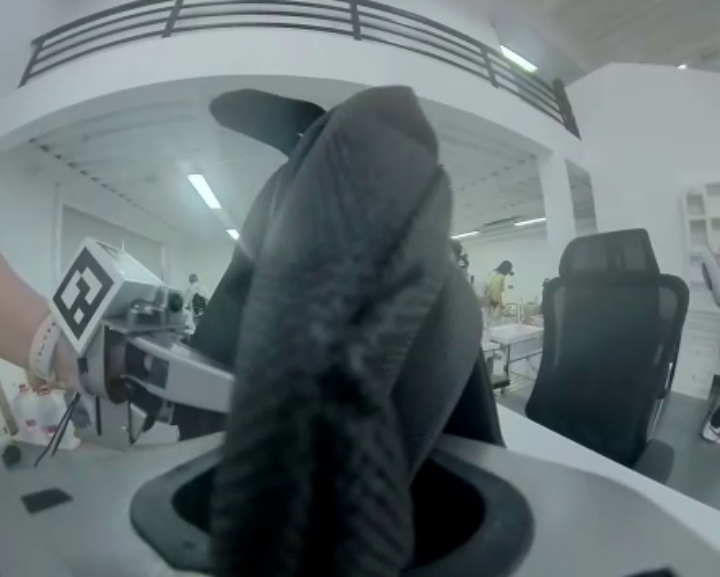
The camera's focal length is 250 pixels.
1. So how far away from us is the spot at (x=526, y=131) in this picture?
A: 0.28 metres B: 0.53 metres C: 1.01 metres D: 1.92 metres
D
2. Looking at this photo, what's the depth of the spot at (x=144, y=349)?
A: 0.06 metres B: 0.49 metres C: 0.12 metres D: 0.24 metres
C
3. Measure the straight-line distance from the spot at (x=526, y=131) to the spot at (x=559, y=256).
A: 0.22 metres B: 1.24 metres C: 0.39 metres D: 0.70 metres
B
4. For my depth test, please say which of the spot at (x=292, y=72) and the spot at (x=559, y=256) is the farther object.
A: the spot at (x=559, y=256) B: the spot at (x=292, y=72)
A
5. What is the depth value of the spot at (x=280, y=87)?
A: 0.35 metres B: 0.67 metres C: 1.27 metres D: 0.19 metres
C
6. How far from the camera would you say the spot at (x=285, y=85) is?
A: 1.27 metres B: 0.65 metres C: 0.33 metres
A
7. What depth does the camera see the spot at (x=456, y=114) at?
A: 4.36 metres B: 1.68 metres C: 2.71 metres
B
8. Distance between the spot at (x=280, y=87) and the spot at (x=285, y=85) please
A: 0.03 metres B: 0.02 metres
A
